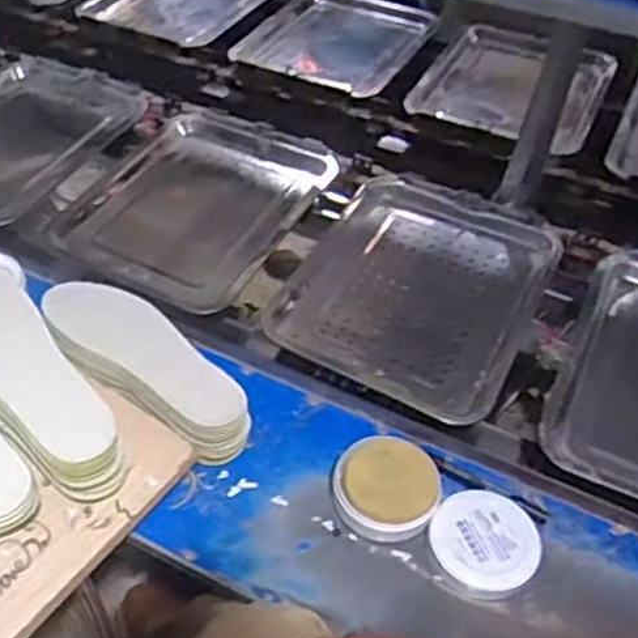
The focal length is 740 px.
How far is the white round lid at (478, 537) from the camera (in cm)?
72.2
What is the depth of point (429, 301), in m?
0.891
